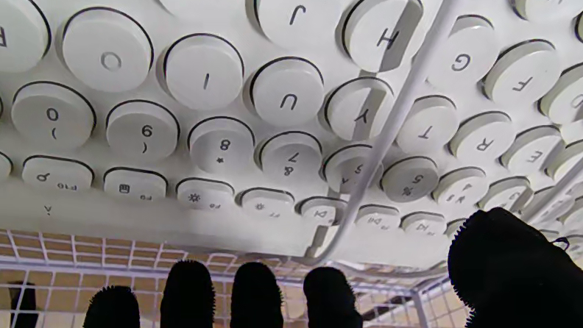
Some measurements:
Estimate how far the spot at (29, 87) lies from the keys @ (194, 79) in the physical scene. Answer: The distance separating the keys @ (194, 79) and the spot at (29, 87) is roughly 3.5 centimeters.
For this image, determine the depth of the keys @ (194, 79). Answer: From the viewpoint of this photo, the keys @ (194, 79) are 9.0 centimeters away.
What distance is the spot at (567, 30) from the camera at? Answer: Along the camera's viewing axis, the spot at (567, 30) is 9.7 centimeters out.
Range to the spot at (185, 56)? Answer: The spot at (185, 56) sits 8.6 centimeters from the camera.
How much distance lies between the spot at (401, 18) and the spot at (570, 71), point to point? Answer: The distance separating the spot at (401, 18) and the spot at (570, 71) is roughly 5.1 centimeters.
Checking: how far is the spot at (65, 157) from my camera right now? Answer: The camera depth at the spot at (65, 157) is 10.1 centimeters.
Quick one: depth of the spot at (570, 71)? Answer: From the lens, the spot at (570, 71) is about 10.5 centimeters away.
